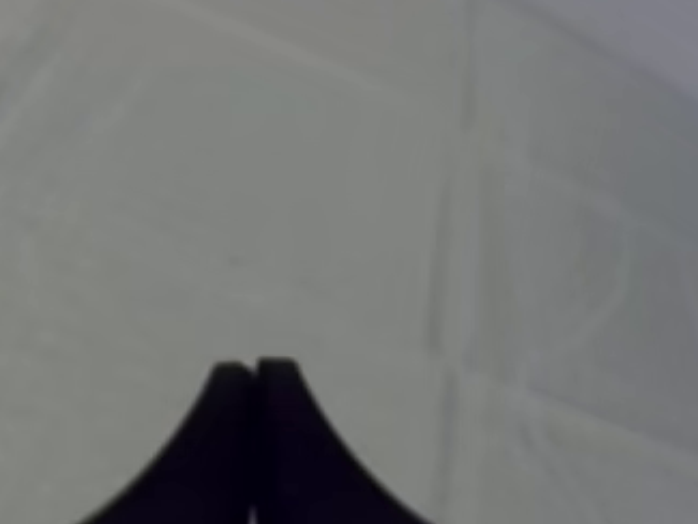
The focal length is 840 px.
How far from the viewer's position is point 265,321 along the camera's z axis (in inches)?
13.23

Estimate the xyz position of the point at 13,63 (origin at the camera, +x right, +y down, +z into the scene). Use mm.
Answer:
(-169, -101, 392)

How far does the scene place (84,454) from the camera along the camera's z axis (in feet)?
0.893

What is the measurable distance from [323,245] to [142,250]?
0.083 m

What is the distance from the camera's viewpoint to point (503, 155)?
0.476 meters

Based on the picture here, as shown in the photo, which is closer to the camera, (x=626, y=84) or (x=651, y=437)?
(x=651, y=437)

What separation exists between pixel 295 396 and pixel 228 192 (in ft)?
0.959

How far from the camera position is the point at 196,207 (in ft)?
1.204

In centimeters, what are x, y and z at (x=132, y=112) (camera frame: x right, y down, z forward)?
(-10.6, -7.3, 39.6)

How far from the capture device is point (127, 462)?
27.5cm

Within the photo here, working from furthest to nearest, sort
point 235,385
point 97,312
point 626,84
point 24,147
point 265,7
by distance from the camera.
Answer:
1. point 626,84
2. point 265,7
3. point 24,147
4. point 97,312
5. point 235,385

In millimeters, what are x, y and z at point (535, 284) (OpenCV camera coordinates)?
(93, 11, 409)

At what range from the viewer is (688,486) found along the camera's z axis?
1.158 ft

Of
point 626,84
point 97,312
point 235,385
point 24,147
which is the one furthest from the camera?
point 626,84

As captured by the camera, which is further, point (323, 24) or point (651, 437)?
point (323, 24)

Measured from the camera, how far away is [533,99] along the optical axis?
0.528 metres

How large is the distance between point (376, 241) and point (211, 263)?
3.27 inches

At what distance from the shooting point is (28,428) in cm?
27.3

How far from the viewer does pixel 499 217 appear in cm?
43.5

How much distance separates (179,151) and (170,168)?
14 mm

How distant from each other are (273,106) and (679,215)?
0.268 meters

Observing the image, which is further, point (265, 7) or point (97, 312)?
point (265, 7)

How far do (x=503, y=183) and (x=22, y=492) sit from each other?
302 millimetres
